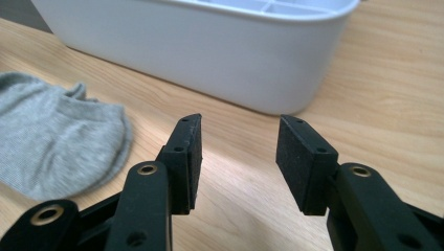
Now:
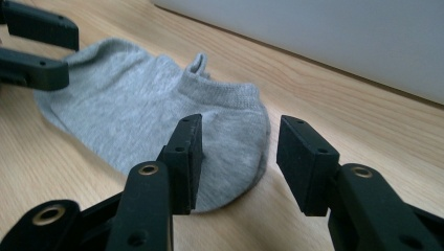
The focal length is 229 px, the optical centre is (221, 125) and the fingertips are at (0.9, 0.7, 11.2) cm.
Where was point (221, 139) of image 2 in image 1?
[85, 143]
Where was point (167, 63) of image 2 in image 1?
[58, 91]
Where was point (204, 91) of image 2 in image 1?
[76, 109]
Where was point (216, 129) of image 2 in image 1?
[83, 136]
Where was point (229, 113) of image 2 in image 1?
[96, 125]
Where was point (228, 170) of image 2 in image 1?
[84, 165]
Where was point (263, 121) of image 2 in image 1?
[121, 130]
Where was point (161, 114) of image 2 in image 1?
[40, 129]
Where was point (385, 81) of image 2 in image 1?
[230, 97]
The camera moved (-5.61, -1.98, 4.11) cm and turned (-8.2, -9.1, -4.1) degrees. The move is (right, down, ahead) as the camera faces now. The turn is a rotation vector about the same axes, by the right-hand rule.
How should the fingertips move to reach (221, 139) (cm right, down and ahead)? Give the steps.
Match in image 1: (85, 143)
Lens distortion: small
With the camera's turn undone = (85, 143) rotated by (8.2, 9.1, 4.1) degrees = (130, 102)
Shift in x = 130 - 221 = -91 px
Pixels from centre = 130 - 221 = -91 px
Depth = (focal length · move right - pixels from centre · move ahead) / shift = (229 · (-5.61) - (-91) · 4.11) / (-91) = (-1284.69 - (-374.01)) / (-91) = -910.68 / (-91) = 10.0 cm
Right of the camera = (x - centre x) · depth / focal length = (221 - 221) · 10.0 / 229 = 0.0 cm
Down from the camera = (y - centre y) · depth / focal length = (139 - 125) · 10.0 / 229 = 0.6 cm
From the fingertips = (right, down, depth) - fingertips = (0.0, 0.6, 10.0) - (0.9, 0.7, 11.2) = (-0.9, -0.1, -1.2) cm
Would closing now pinch that exact spot? yes
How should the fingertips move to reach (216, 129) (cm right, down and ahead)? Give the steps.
Match in image 1: (83, 136)
Lens distortion: small
With the camera's turn undone = (83, 136) rotated by (8.2, 9.1, 4.1) degrees = (129, 96)
Shift in x = 129 - 216 = -87 px
Pixels from centre = 129 - 221 = -92 px
Depth = (focal length · move right - pixels from centre · move ahead) / shift = (229 · (-5.61) - (-92) · 4.11) / (-87) = (-1284.69 - (-378.12)) / (-87) = -906.57 / (-87) = 10.4 cm
Right of the camera = (x - centre x) · depth / focal length = (216 - 221) · 10.4 / 229 = -0.2 cm
Down from the camera = (y - centre y) · depth / focal length = (129 - 125) · 10.4 / 229 = 0.2 cm
From the fingertips = (right, down, depth) - fingertips = (-0.2, 0.2, 10.4) - (0.9, 0.7, 11.2) = (-1.1, -0.5, -0.8) cm
Would closing now pinch that exact spot? yes
